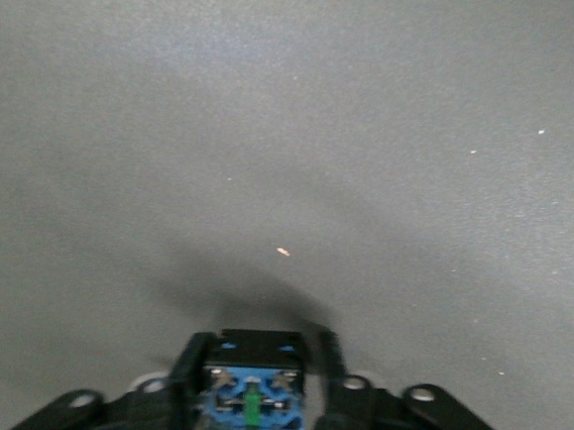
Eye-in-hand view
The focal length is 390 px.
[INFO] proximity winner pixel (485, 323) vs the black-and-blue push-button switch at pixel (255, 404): the black-and-blue push-button switch at pixel (255, 404)
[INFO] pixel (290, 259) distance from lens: 0.15 m
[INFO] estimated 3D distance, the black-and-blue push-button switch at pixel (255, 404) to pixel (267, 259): 0.05 m
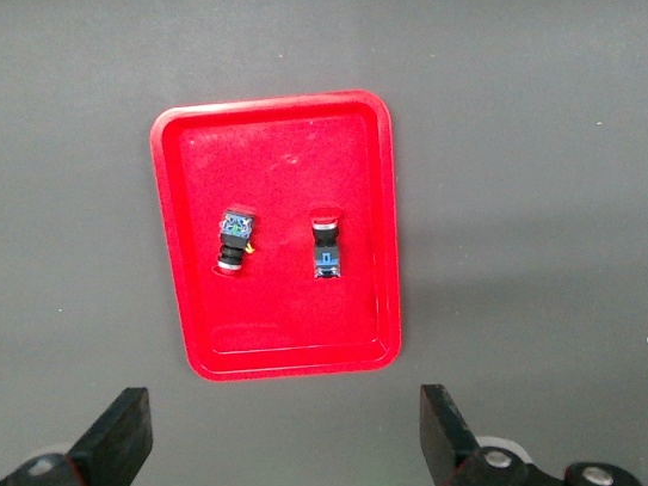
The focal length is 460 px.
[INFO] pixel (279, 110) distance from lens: 0.51 m
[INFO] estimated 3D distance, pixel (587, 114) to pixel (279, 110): 0.35 m
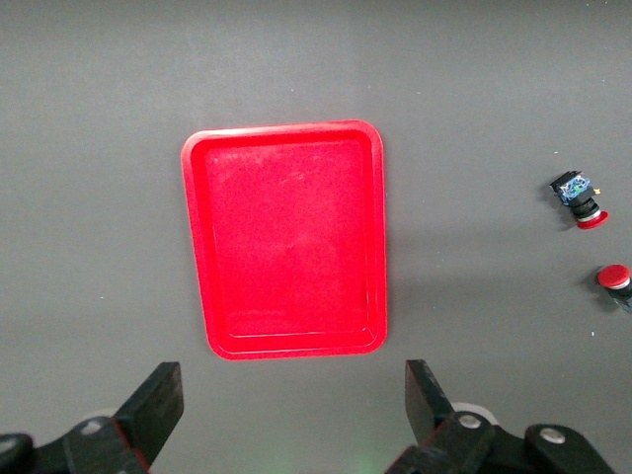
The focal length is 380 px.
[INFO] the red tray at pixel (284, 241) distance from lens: 0.56 m
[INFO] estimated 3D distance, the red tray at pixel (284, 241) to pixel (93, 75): 0.34 m
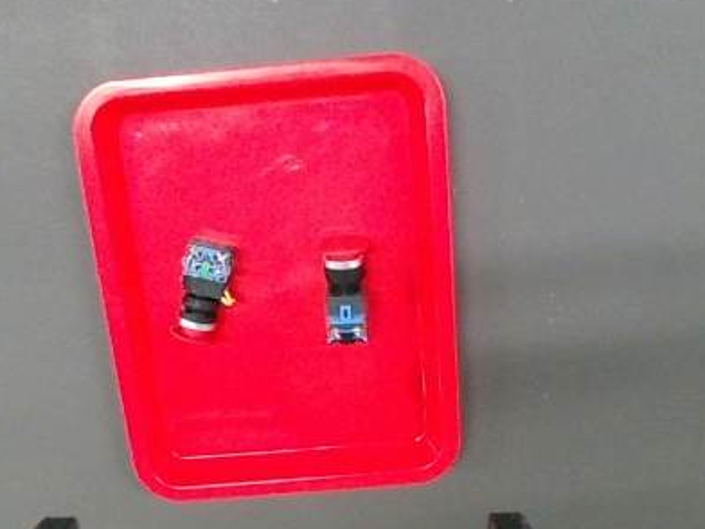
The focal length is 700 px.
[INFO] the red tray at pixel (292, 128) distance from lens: 0.53 m
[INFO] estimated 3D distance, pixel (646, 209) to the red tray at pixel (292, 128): 0.28 m
